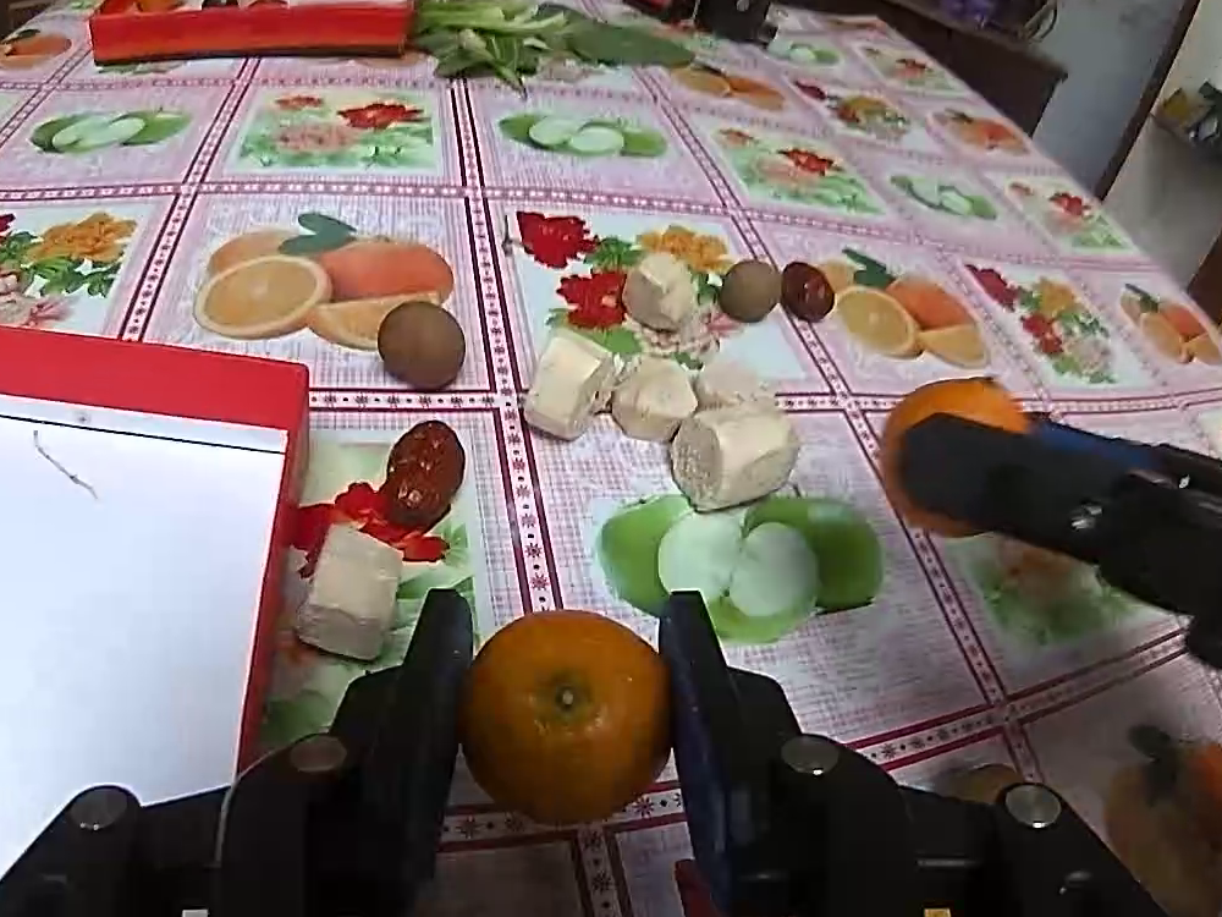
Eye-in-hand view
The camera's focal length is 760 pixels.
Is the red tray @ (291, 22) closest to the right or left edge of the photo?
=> Left
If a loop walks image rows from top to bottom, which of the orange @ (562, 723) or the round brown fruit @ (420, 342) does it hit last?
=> The orange
